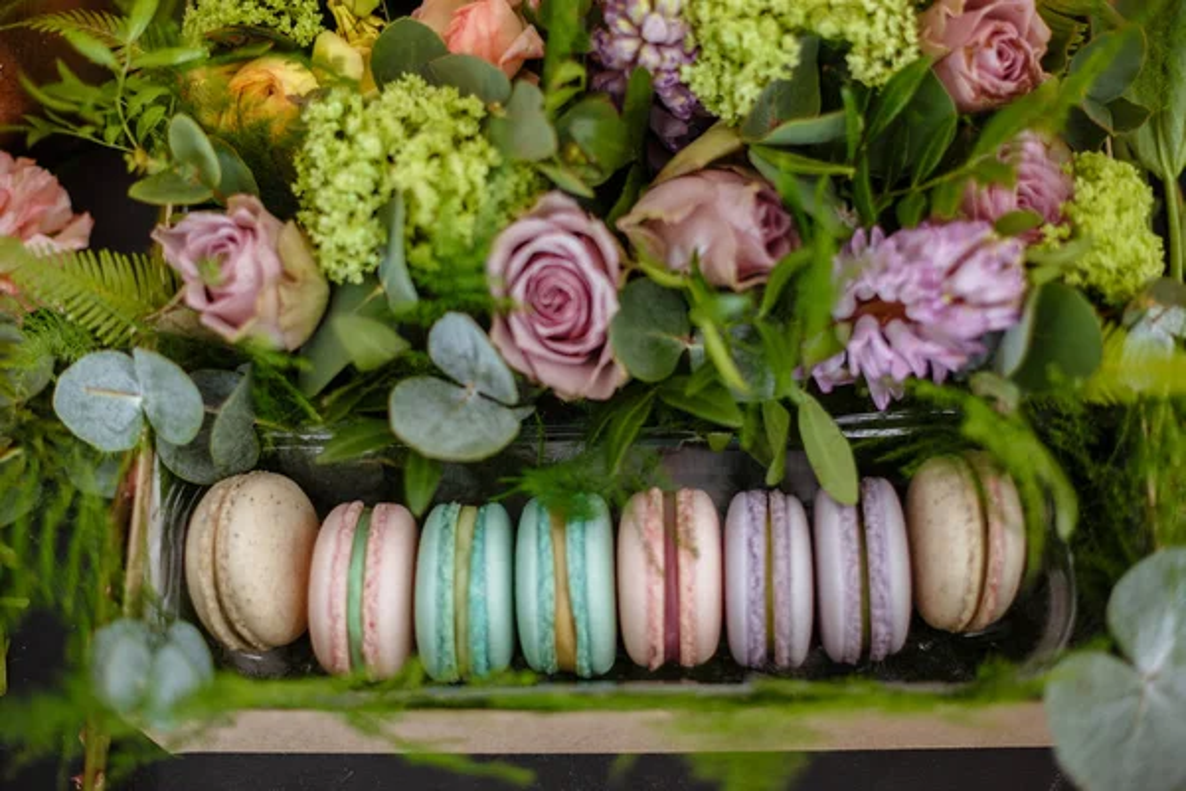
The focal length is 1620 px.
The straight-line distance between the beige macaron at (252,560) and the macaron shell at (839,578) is 15 centimeters.
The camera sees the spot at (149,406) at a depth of 41 centimeters.
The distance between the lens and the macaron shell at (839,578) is 41 centimeters.
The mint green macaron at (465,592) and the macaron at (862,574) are 10 centimeters apart.
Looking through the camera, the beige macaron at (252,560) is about 41 centimeters away.
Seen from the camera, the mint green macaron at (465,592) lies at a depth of 41 centimeters.
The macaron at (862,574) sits 41 centimeters from the camera.
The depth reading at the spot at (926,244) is 38 centimeters.
